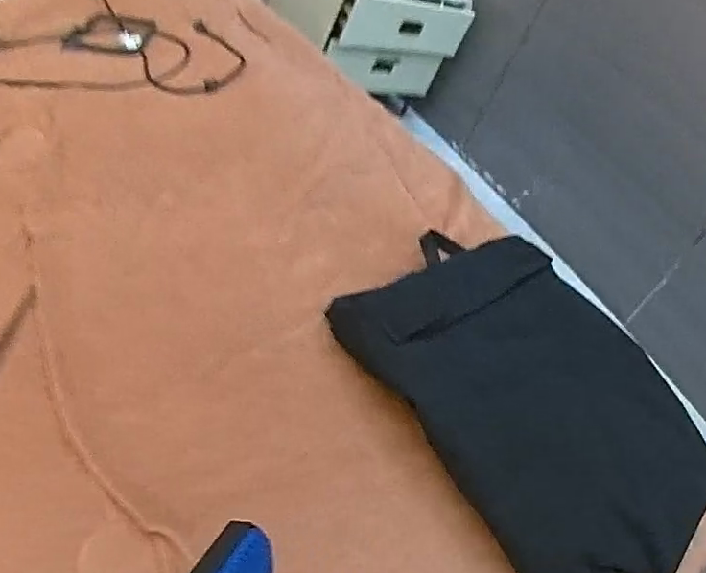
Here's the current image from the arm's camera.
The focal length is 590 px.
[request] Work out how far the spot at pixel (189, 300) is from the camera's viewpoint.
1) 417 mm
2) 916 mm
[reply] 1) 417 mm
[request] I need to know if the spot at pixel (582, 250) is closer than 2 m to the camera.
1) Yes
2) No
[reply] 1) Yes
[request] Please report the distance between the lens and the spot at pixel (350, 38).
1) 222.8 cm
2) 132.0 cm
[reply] 2) 132.0 cm
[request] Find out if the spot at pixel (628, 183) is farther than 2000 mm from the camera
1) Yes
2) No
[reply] 2) No
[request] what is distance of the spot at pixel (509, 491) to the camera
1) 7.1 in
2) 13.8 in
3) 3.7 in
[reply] 2) 13.8 in
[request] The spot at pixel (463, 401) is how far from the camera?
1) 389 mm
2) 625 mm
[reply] 1) 389 mm
